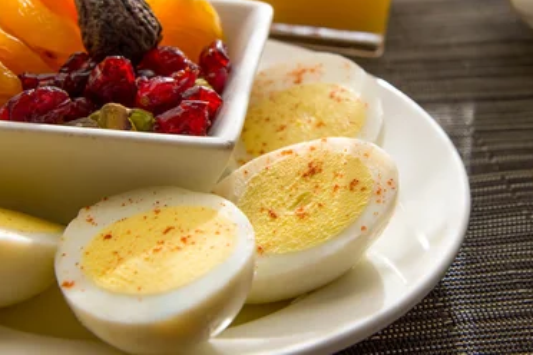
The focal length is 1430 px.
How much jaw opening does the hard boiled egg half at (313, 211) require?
around 3.8cm

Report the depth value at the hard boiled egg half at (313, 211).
around 37.9cm

